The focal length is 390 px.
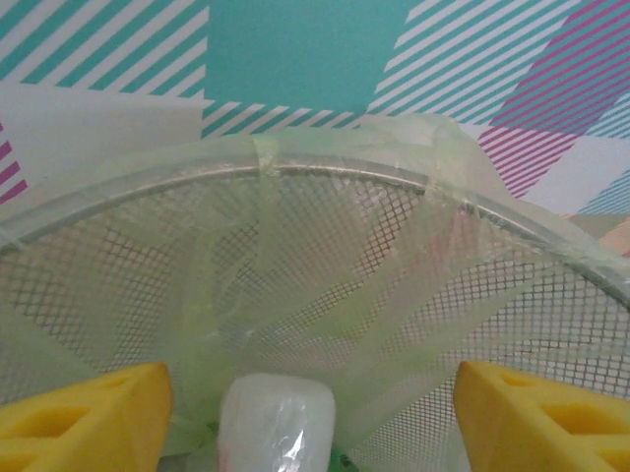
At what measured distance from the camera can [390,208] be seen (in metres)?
0.15

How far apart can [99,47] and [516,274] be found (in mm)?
190

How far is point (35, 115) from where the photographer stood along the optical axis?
172mm

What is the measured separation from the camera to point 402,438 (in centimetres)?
25.0

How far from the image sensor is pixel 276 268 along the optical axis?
166mm

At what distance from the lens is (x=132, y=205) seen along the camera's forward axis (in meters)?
0.11

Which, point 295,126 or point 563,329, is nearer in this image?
point 563,329

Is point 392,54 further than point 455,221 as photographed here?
Yes

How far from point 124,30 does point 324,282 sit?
0.13m

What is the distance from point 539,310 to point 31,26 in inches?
8.82

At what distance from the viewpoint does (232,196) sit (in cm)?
13.0

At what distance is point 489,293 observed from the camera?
0.16m

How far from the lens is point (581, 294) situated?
0.464ft

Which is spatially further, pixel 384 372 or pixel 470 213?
pixel 384 372

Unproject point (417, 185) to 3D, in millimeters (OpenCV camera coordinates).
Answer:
(40, -19, 142)

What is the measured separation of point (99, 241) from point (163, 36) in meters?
0.09

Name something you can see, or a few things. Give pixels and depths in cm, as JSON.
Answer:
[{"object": "thin bag", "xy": [394, 315], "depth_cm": 18.9}]

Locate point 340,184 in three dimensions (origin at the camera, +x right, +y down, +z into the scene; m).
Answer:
(0.011, -0.019, 0.140)
